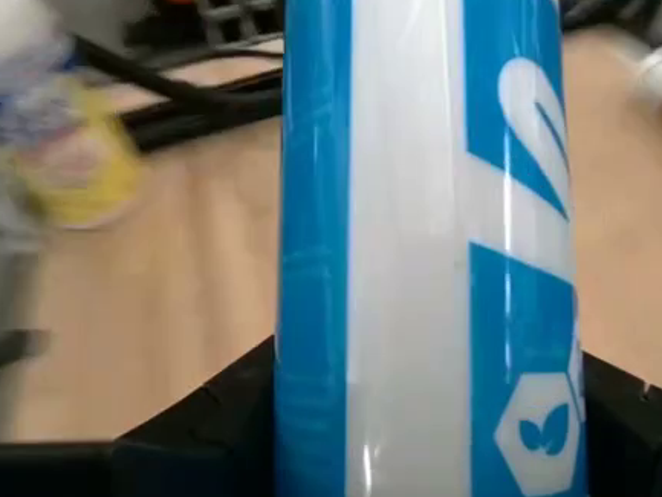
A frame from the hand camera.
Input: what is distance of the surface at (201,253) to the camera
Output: 18.7 inches.
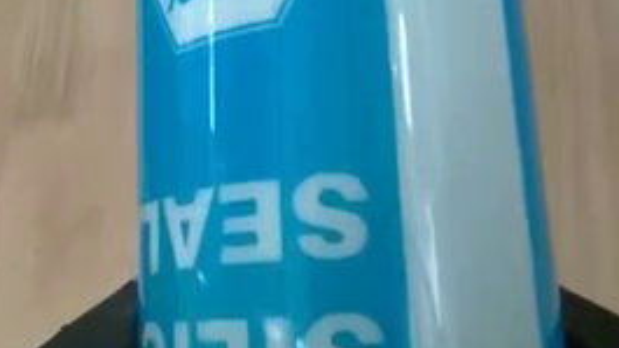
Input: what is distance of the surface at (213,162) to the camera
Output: 2.9 inches.
